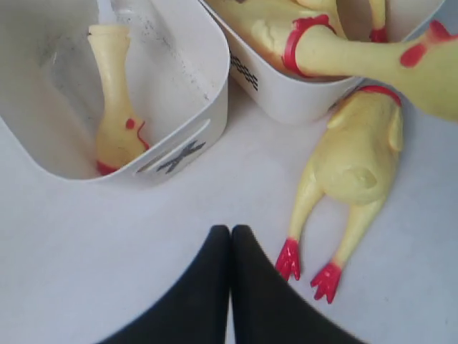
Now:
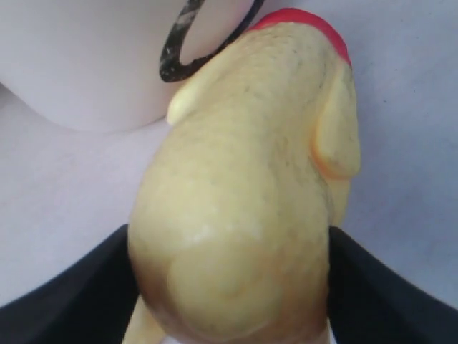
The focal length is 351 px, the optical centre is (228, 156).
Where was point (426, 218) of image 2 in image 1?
[431, 168]
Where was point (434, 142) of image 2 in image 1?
[441, 135]
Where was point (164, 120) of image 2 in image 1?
[316, 119]
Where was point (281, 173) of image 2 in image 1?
[374, 148]
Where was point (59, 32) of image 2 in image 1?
[312, 105]
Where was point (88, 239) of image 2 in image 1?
[288, 166]
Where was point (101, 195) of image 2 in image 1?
[291, 150]
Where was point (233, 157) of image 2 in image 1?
[361, 143]
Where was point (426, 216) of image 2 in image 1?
[431, 167]
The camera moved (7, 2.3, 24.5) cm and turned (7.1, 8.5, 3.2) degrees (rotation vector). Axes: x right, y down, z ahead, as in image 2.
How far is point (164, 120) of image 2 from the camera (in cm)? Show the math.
In image 1: (316, 119)
Lens distortion: small
With the camera's turn undone = (316, 119) rotated by (-7.1, -8.5, -3.2) degrees = (261, 160)
Parallax in x = 261 - 164 = 97 px
Pixels from centre = 261 - 228 = 33 px
Depth = (focal length * move right - pixels from centre * move ahead) / parallax = (351 * 7 - 33 * 24.5) / 97 = (2457 - 808.5) / 97 = 1648.5 / 97 = 17.0 cm
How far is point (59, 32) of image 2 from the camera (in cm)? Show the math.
In image 1: (312, 105)
Lens distortion: small
With the camera's turn undone = (312, 105) rotated by (-7.1, -8.5, -3.2) degrees = (256, 147)
Parallax in x = 256 - 59 = 197 px
Pixels from centre = 256 - 228 = 28 px
Depth = (focal length * move right - pixels from centre * move ahead) / parallax = (351 * 7 - 28 * 24.5) / 197 = (2457 - 686) / 197 = 1771 / 197 = 9.0 cm
